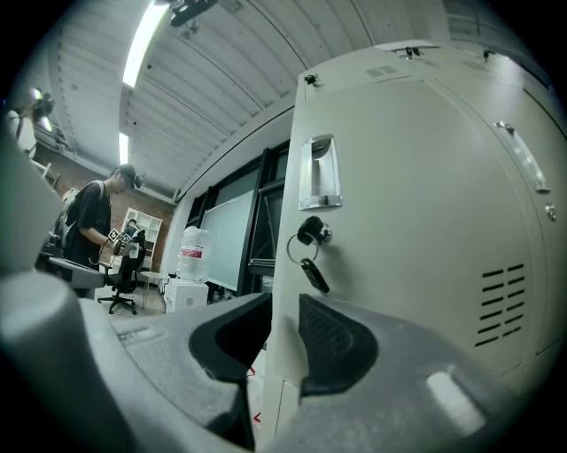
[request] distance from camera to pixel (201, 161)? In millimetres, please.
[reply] 2403 mm
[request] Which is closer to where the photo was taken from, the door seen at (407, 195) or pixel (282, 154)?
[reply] the door seen at (407, 195)
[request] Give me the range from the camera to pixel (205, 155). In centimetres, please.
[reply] 223.3 cm
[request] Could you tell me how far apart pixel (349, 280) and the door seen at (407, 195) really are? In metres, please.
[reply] 0.105 m
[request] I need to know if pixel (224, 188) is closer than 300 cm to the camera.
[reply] yes
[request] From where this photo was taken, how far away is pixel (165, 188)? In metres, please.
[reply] 3.293 m
